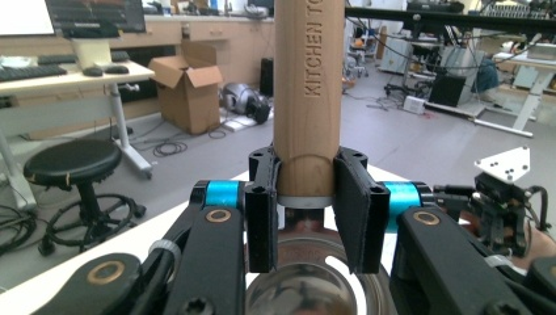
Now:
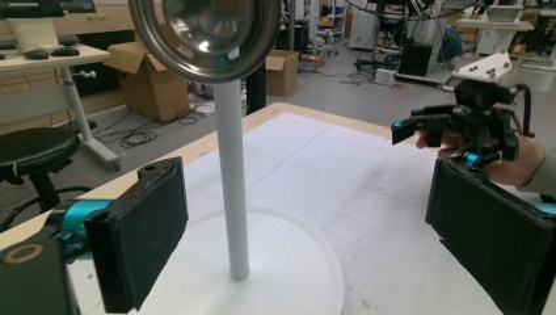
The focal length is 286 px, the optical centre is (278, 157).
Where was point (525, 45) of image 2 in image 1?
out of view
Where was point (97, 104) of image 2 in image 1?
[135, 111]
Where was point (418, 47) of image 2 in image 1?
[451, 78]
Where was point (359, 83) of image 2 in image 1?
[388, 109]
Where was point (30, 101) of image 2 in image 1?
[80, 109]
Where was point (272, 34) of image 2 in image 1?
moved
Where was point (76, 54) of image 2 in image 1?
[126, 72]
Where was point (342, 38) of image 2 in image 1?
[374, 59]
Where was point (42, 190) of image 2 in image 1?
[85, 197]
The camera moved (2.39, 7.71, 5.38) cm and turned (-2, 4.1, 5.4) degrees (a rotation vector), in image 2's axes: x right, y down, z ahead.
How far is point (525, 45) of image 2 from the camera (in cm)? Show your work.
In image 1: out of view, so can't triangulate
Depth by eye ≈ 442.0 cm
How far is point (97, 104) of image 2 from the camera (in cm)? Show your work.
In image 1: (135, 111)
Lens distortion: small
Corrected for the turn = (135, 111) rotated by (2, -4.1, -5.4) degrees = (103, 114)
Shift in y = 114 - 104 = 10 px
Pixels from centre = 114 - 157 = -43 px
Depth = (focal length × move down - pixels from centre × move ahead) / shift = (286 × 7.71 - (-43) × 5.38) / 10 = (2205.06 - (-231.34)) / 10 = 2436.4 / 10 = 243.6 cm
